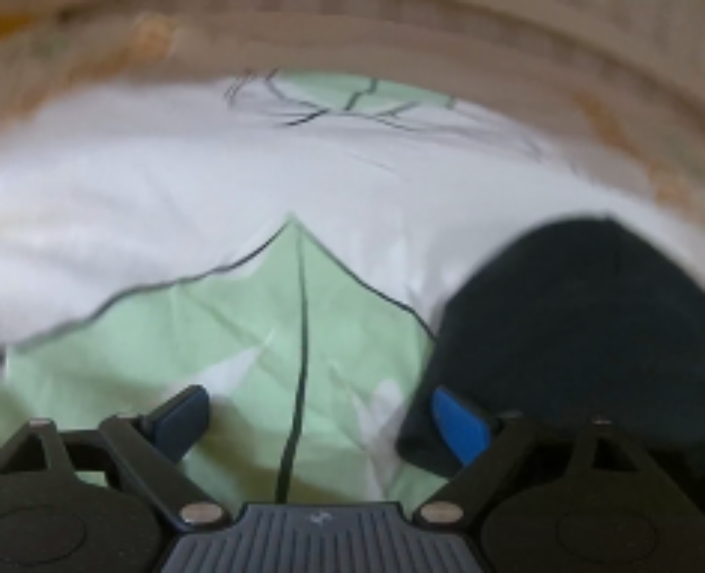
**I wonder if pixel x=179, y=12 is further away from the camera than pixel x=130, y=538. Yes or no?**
yes

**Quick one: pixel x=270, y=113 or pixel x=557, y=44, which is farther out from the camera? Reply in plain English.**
Farther: pixel x=557, y=44

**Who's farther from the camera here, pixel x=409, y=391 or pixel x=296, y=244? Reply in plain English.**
Looks like pixel x=296, y=244.

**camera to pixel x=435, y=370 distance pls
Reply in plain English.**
Pixel x=435, y=370 sits about 145 millimetres away.

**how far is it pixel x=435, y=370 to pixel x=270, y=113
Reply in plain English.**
Roughly 280 millimetres in a straight line.

